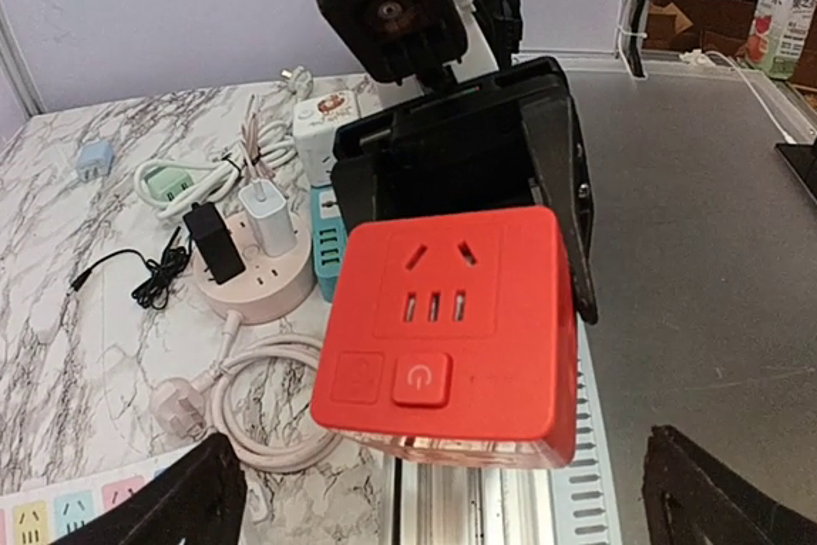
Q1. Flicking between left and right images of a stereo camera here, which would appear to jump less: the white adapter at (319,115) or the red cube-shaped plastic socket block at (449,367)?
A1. The white adapter

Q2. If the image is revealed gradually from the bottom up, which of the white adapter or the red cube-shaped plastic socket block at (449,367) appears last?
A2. The white adapter

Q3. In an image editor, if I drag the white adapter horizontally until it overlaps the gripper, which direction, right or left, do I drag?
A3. Right

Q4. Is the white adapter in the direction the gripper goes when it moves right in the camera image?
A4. No

